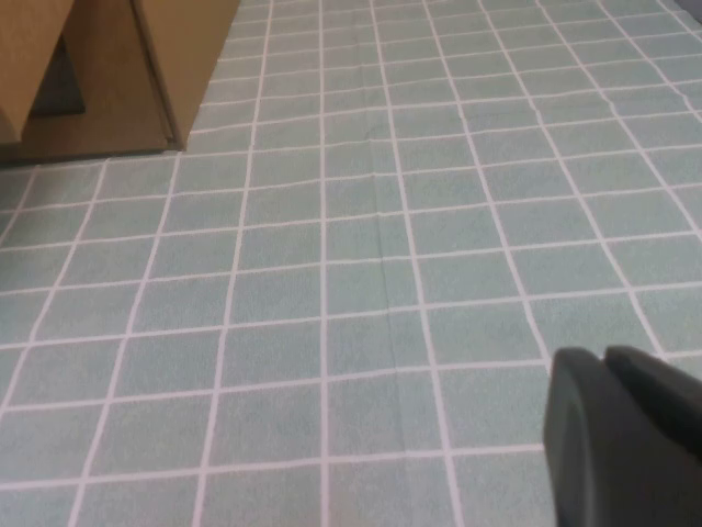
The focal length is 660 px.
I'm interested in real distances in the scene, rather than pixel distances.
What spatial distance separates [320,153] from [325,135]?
0.023 m

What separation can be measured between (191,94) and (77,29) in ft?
0.330

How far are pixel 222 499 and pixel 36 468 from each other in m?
0.081

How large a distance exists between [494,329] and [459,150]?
162 millimetres

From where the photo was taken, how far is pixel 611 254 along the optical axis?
0.338m

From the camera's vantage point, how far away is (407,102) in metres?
0.486

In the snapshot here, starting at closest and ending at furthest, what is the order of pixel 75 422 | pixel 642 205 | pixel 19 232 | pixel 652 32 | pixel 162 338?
pixel 75 422
pixel 162 338
pixel 642 205
pixel 19 232
pixel 652 32

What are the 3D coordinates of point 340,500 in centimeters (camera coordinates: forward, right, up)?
(24.8, 0.0, -8.3)

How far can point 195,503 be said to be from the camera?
25.3 centimetres

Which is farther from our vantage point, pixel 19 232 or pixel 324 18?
pixel 324 18

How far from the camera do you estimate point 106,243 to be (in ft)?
1.273

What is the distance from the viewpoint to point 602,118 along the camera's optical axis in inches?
17.37

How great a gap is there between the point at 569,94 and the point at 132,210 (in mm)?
309

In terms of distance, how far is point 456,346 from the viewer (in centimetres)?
30.0

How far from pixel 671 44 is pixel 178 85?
37.6 centimetres

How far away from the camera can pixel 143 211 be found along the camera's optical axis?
410mm

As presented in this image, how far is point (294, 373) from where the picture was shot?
297 millimetres

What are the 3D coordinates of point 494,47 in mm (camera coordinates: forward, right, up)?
(542, 124, 187)

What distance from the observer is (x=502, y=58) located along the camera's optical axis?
0.526m

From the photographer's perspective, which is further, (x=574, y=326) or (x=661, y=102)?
(x=661, y=102)

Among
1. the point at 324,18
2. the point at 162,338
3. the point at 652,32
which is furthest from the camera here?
the point at 324,18

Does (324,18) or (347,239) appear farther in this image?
(324,18)

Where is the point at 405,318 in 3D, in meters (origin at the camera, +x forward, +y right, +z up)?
(0.317, 0.031, -0.020)
